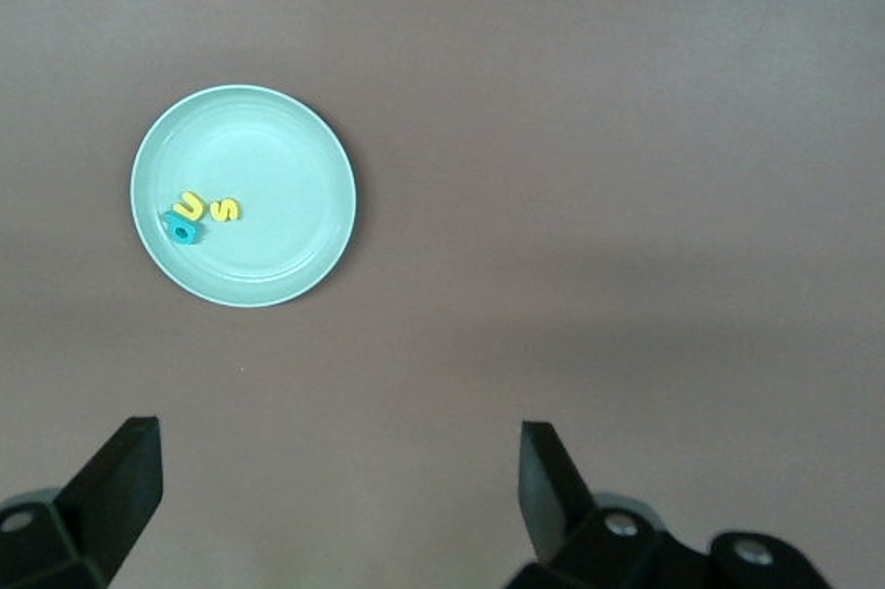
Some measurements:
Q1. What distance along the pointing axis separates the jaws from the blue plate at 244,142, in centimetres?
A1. Around 40.0 centimetres

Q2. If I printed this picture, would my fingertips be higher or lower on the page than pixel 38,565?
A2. Higher

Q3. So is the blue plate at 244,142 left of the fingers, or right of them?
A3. Left

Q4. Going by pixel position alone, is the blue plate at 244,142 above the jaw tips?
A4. Yes

